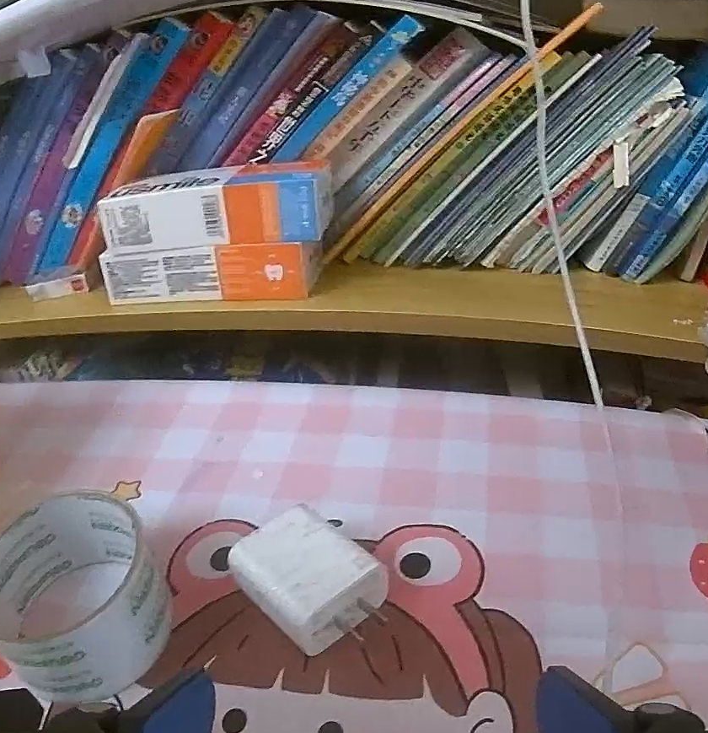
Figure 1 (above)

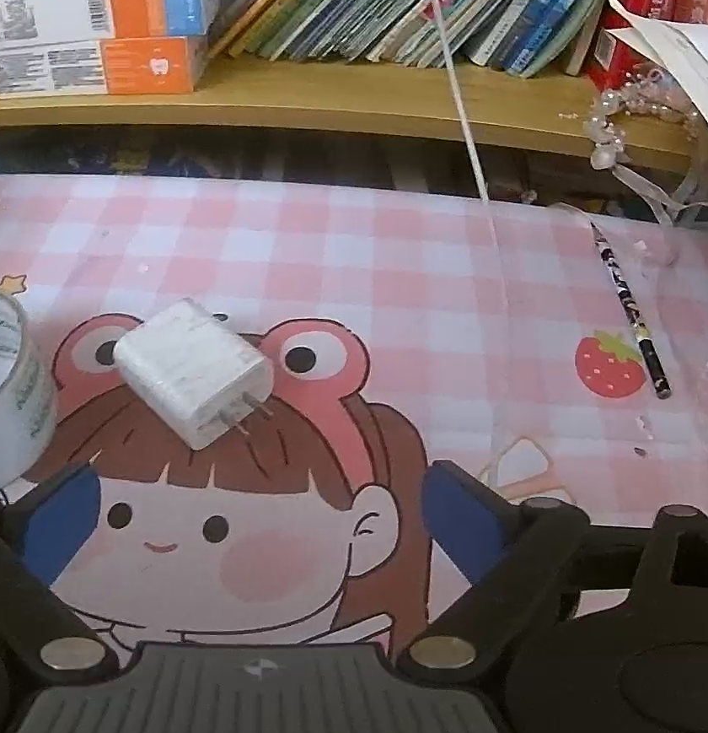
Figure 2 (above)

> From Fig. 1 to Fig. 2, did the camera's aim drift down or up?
down
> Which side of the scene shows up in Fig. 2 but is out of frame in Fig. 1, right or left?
right
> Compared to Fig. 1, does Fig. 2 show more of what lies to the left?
no
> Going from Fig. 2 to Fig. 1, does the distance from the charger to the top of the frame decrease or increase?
increase
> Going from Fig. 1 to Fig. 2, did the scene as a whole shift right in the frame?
no
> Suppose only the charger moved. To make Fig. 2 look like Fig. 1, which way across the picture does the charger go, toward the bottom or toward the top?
toward the bottom
